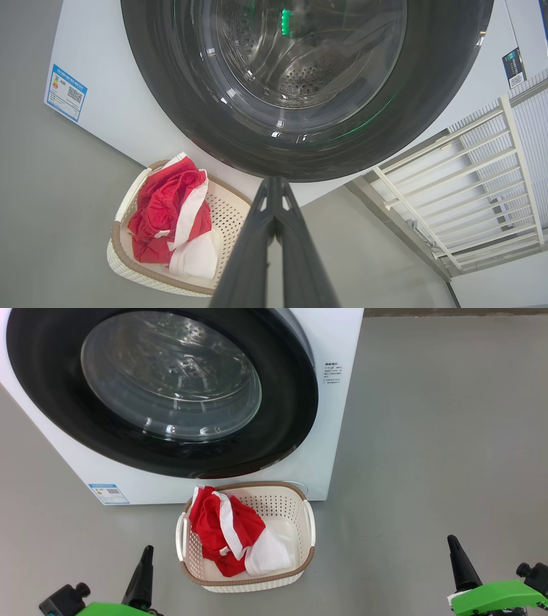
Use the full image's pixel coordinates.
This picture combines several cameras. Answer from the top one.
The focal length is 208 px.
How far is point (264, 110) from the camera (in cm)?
39.3
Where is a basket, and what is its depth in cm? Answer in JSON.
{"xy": [231, 205], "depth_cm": 52.1}
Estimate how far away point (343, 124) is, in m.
0.355
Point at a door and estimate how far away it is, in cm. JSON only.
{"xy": [427, 107], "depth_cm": 29.9}
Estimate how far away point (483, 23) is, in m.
0.229
